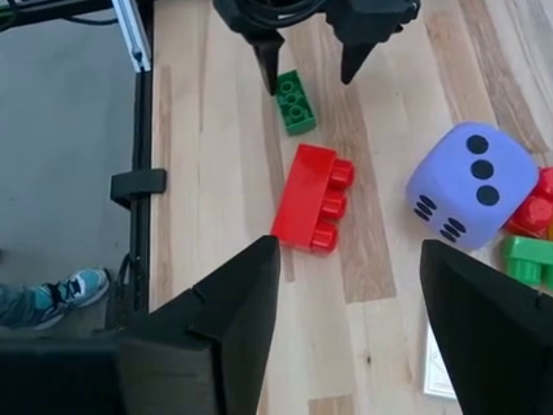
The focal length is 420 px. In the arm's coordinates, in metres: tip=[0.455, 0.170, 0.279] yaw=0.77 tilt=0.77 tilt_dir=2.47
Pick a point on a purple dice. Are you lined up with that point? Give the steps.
Purple dice: at (471, 187)
Where the gripper would land, going straight down: (364, 330)
Gap right in the image ≈ 0.088 m
Gap up in the image ≈ 0.098 m
Image right, in the arm's axes = (cos(yaw), sin(yaw)) = (cos(0.77), sin(0.77)) = (0.718, 0.696)
Image up, in the arm's axes = (-sin(yaw), cos(yaw)) = (-0.696, 0.718)
Move = gap right * image right + gap up * image up = 0.088 * (0.718, 0.696) + 0.098 * (-0.696, 0.718) = (-0.005, 0.132) m
Goal = tip + move = (0.455, 0.170) + (-0.005, 0.132) = (0.450, 0.302) m
Length of the move = sqrt((-0.005)^2 + 0.132^2) = 0.132 m
Lined up (within 0.02 m)? 0.132 >= 0.02, so no
